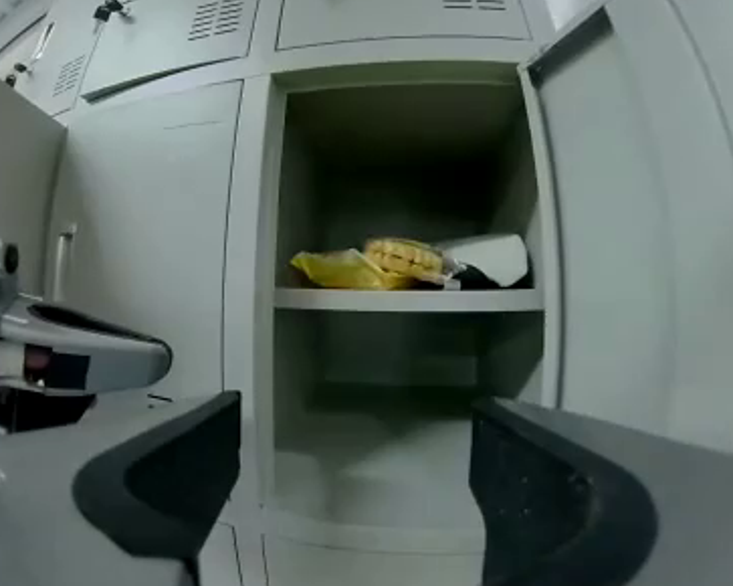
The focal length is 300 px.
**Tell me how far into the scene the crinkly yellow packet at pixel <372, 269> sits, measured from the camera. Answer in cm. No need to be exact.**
About 32 centimetres from the camera.

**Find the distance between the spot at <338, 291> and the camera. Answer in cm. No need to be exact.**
The camera is 30 centimetres from the spot at <338, 291>.

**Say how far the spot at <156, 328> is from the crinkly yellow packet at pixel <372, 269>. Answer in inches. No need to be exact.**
Roughly 9 inches in a straight line.

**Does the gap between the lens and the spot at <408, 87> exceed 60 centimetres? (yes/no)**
no

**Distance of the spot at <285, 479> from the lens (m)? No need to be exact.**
Looks like 0.30 metres.

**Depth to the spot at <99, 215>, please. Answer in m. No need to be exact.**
0.26 metres or so.

